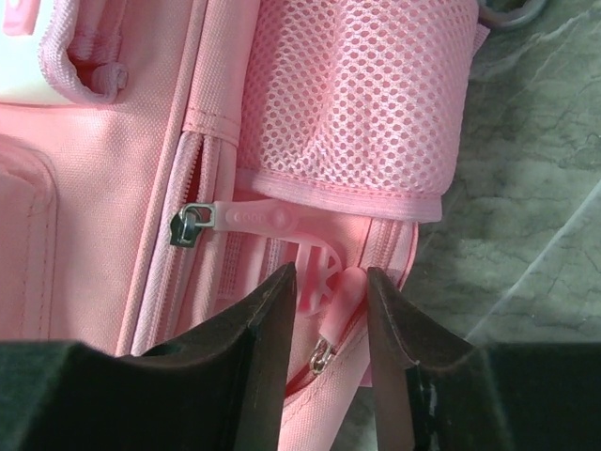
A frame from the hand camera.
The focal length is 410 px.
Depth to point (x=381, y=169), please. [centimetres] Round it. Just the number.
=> 13
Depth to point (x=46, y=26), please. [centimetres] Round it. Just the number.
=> 13
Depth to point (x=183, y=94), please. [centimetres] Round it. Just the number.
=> 13
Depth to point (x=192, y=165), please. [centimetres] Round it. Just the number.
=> 14
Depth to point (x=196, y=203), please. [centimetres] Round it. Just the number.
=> 13
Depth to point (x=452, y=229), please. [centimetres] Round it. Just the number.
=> 17
